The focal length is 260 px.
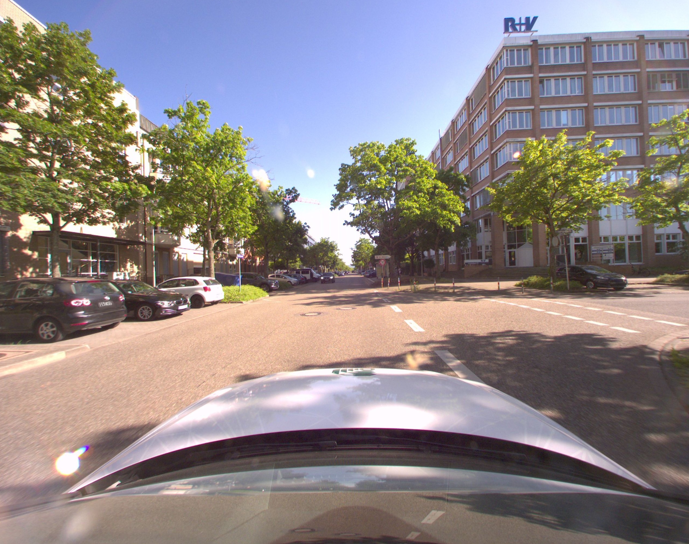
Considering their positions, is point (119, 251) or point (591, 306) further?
point (119, 251)

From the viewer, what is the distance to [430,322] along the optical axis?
719 centimetres

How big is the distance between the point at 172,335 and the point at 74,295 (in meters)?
2.54

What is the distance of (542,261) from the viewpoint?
2682 centimetres

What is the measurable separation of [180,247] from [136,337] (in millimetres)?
24688

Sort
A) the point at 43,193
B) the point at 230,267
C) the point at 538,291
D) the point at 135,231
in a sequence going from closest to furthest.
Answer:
the point at 43,193 → the point at 538,291 → the point at 135,231 → the point at 230,267

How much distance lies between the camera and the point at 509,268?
89.2ft

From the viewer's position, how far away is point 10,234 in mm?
14521

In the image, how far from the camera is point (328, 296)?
52.3ft

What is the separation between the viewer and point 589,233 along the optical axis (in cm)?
2703

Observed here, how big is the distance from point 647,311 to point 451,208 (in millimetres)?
14280

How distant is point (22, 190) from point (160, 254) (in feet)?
53.5

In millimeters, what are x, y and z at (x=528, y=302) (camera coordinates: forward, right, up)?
(10078, 7172, -1186)

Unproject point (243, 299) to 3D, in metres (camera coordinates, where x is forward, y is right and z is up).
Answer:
(14.66, -5.53, -1.47)

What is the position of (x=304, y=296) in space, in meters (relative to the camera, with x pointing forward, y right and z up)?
(16.16, -2.41, -1.50)

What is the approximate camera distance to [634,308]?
26.9 ft

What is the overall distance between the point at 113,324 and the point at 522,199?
18253mm

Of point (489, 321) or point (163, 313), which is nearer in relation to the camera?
point (489, 321)

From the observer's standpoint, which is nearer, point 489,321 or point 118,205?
point 489,321

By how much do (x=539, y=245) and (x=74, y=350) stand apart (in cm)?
3406

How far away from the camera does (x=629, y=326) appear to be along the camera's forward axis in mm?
5983

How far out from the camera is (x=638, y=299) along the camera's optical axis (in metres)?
10.1

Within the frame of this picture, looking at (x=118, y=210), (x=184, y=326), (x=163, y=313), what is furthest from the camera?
(x=118, y=210)
